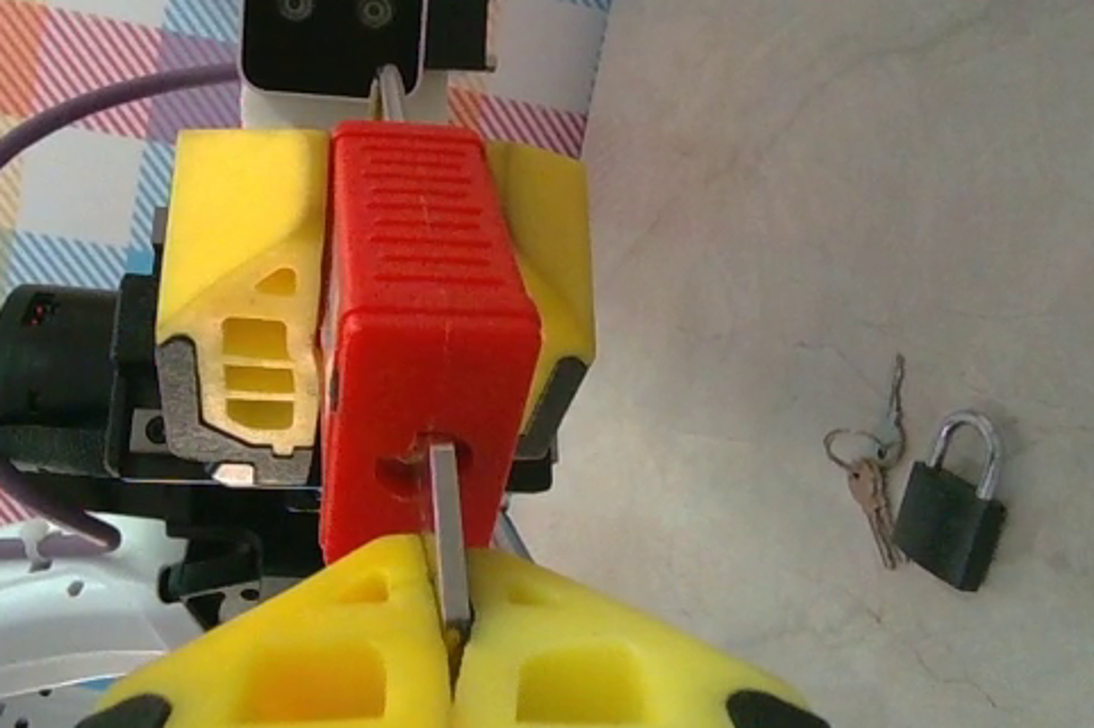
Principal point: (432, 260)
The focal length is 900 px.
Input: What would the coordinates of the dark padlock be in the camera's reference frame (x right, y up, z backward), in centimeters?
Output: 15.7, -8.3, -27.1
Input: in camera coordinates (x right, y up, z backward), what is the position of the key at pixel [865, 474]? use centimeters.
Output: 15.7, -7.8, -32.2
